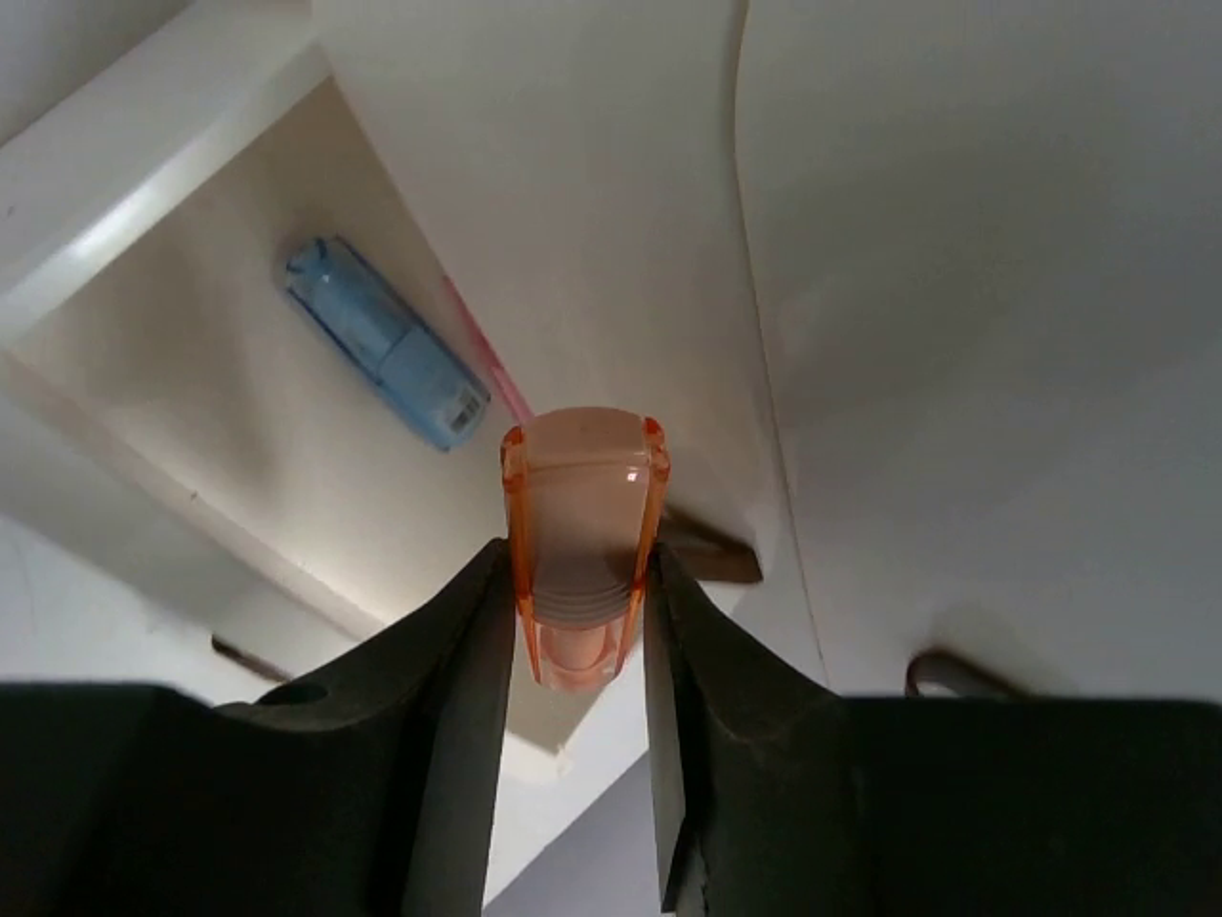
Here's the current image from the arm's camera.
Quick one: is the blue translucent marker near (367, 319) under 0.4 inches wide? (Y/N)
N
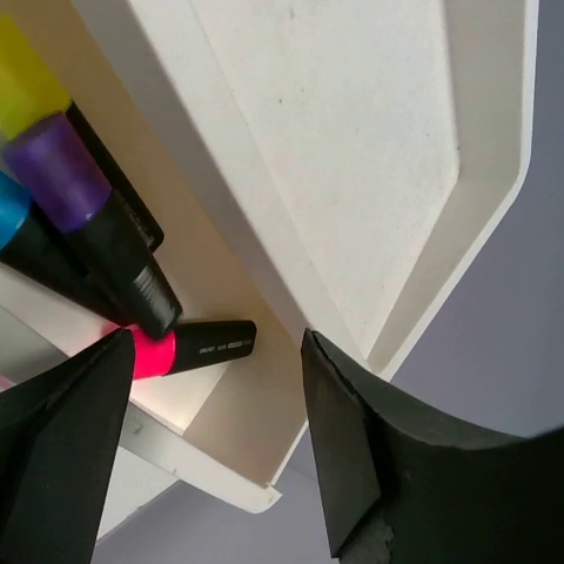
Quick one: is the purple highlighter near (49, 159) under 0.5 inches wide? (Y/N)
N
